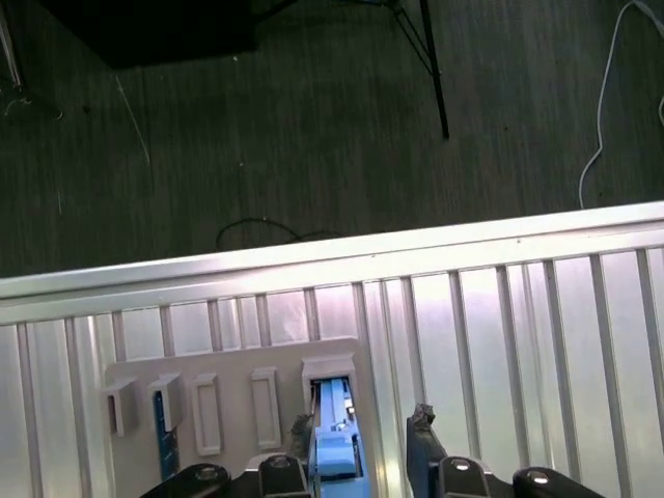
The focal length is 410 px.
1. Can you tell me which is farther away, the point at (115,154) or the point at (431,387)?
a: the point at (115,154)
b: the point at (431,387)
a: the point at (115,154)
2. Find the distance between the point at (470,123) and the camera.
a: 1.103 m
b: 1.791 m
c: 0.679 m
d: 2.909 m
a: 1.103 m
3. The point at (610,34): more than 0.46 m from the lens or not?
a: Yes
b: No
a: Yes
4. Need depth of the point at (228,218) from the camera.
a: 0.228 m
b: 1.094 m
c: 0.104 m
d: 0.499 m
b: 1.094 m
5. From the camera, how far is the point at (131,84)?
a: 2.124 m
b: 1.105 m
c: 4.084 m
b: 1.105 m
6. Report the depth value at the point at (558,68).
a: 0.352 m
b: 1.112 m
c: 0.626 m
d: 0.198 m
b: 1.112 m
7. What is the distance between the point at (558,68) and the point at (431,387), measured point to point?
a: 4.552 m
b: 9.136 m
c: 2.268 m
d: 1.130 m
d: 1.130 m
